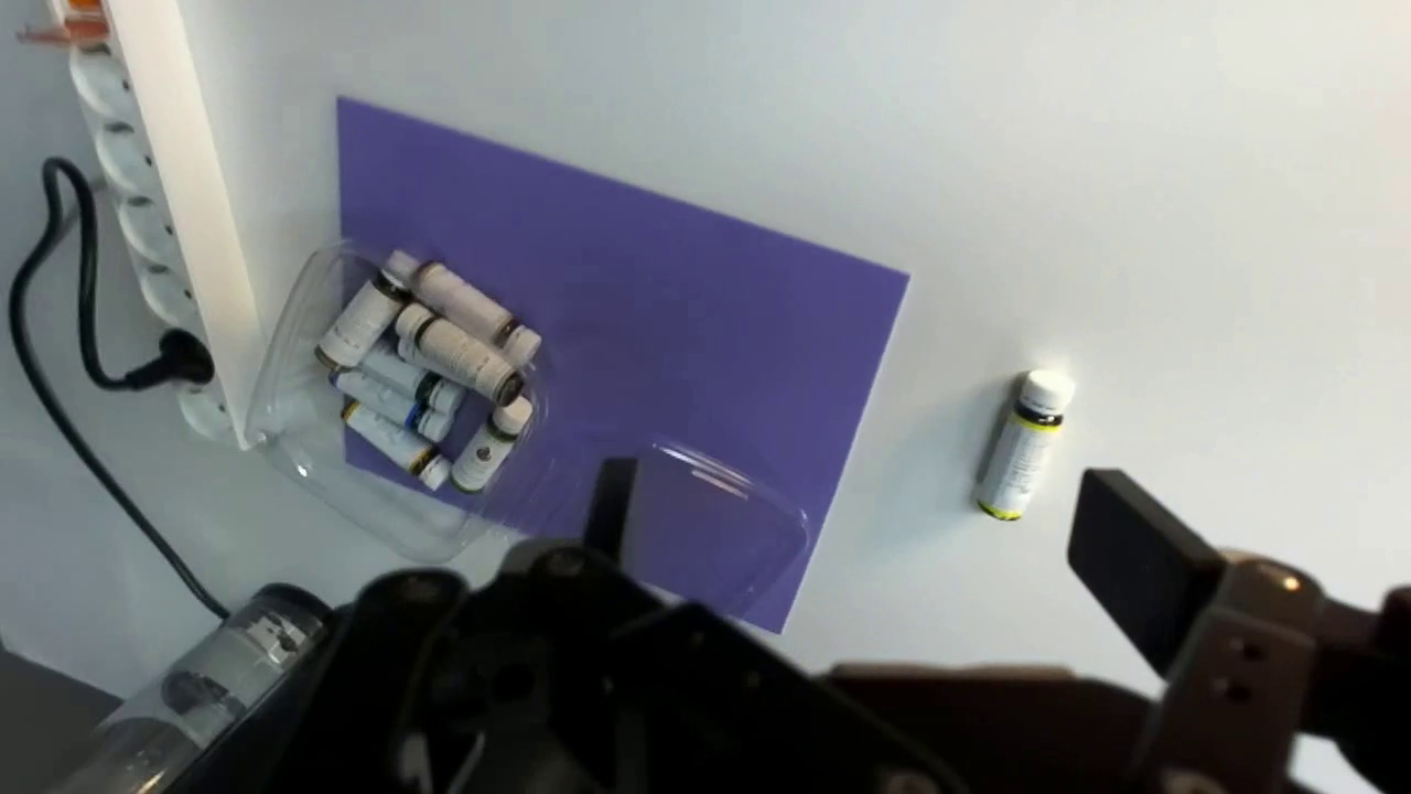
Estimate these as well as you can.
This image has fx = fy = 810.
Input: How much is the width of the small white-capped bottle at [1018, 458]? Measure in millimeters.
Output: roughly 26 mm
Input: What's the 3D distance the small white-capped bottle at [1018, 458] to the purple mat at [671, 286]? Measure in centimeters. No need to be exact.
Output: roughly 20 cm
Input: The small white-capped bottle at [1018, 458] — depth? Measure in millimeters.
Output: roughly 402 mm
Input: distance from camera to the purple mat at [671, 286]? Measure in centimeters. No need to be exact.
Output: roughly 44 cm
